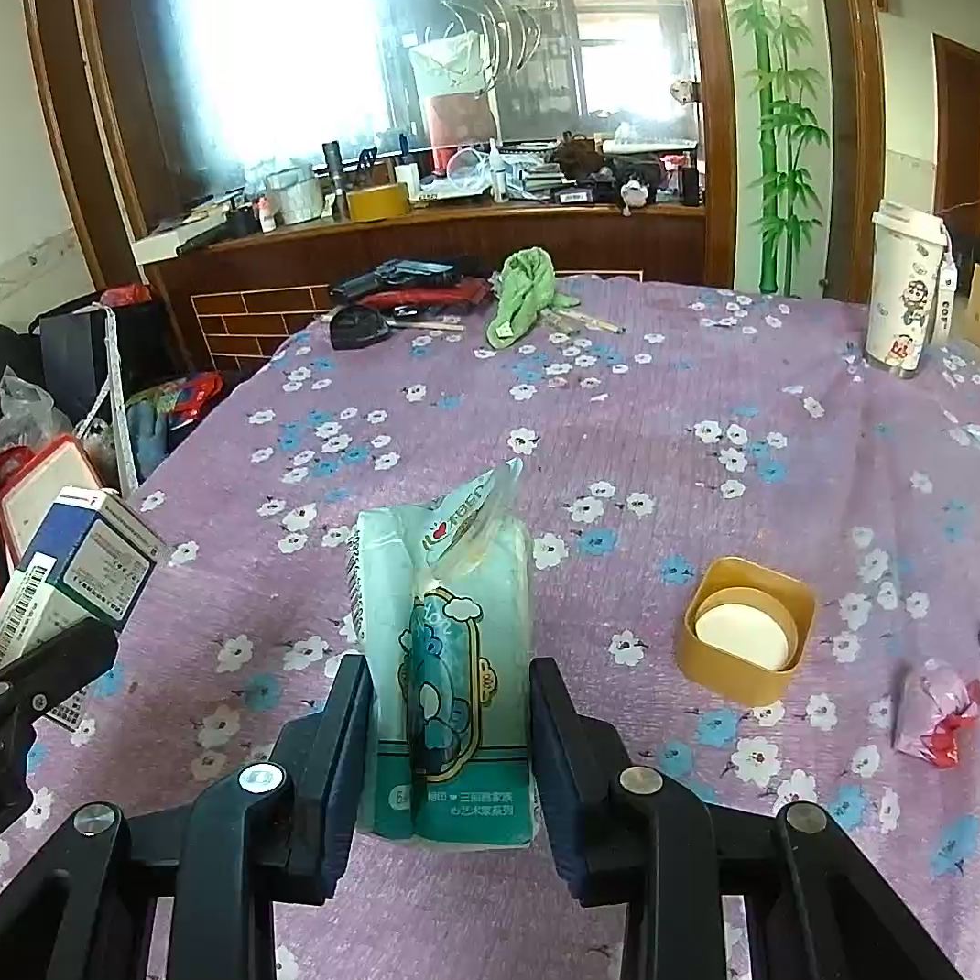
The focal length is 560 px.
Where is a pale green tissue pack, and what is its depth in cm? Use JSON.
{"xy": [441, 578], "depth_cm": 11.4}
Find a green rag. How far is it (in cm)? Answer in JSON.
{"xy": [527, 280], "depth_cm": 58.8}
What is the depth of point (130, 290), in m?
1.128
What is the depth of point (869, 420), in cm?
38.5
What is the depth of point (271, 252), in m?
0.970
